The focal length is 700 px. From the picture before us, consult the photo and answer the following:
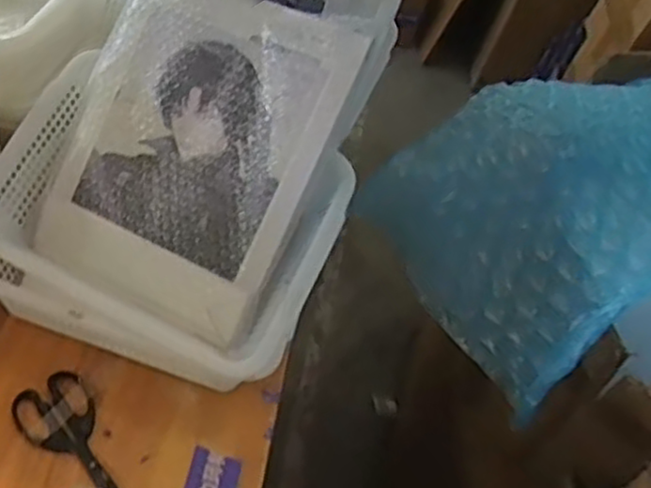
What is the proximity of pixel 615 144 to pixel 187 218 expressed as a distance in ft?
1.680

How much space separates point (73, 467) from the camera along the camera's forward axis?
26.41 inches

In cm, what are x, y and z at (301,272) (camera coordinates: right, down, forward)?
(-2.9, 2.8, 71.8)

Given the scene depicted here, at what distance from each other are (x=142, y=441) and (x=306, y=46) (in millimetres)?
442

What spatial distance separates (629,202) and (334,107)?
37.1cm

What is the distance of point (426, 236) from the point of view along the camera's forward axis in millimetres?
908

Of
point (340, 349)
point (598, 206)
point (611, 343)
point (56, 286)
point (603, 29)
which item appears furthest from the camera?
point (340, 349)

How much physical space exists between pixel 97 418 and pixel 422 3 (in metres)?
2.433

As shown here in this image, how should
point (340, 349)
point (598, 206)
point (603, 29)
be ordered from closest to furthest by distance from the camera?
point (598, 206)
point (603, 29)
point (340, 349)

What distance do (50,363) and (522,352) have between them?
20.77 inches

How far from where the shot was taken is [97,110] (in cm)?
74.7

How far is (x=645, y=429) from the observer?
844mm

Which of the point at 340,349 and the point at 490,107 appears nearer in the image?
the point at 490,107

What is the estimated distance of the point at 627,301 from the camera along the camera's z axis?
0.815m

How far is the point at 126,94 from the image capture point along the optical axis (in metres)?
0.742

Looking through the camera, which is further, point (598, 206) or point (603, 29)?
point (603, 29)

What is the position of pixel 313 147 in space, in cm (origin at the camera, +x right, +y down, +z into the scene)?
(-1.6, -10.0, 73.7)

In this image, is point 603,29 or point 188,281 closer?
point 188,281

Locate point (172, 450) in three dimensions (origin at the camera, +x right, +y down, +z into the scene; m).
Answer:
(-0.158, 0.211, 0.713)

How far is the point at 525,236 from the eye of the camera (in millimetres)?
900

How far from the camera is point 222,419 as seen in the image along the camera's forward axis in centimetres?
75.5

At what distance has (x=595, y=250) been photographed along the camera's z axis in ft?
2.899

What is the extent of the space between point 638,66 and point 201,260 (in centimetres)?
83.4
